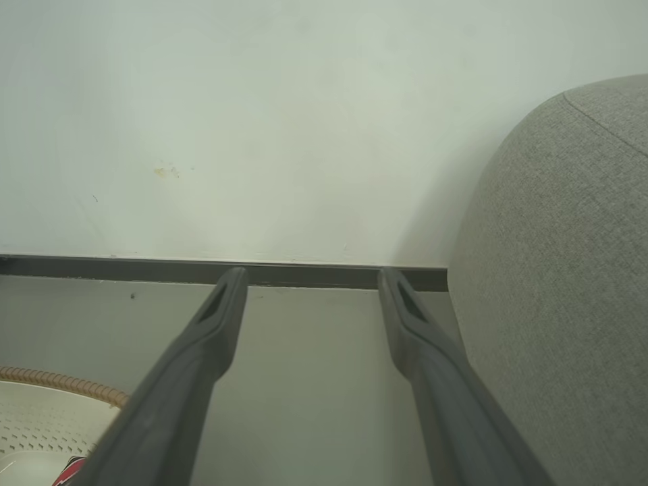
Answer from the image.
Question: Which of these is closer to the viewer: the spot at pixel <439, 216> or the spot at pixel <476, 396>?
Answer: the spot at pixel <476, 396>

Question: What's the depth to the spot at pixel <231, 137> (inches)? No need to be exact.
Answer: about 16 in

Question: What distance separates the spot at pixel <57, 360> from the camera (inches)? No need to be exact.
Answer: about 18 in

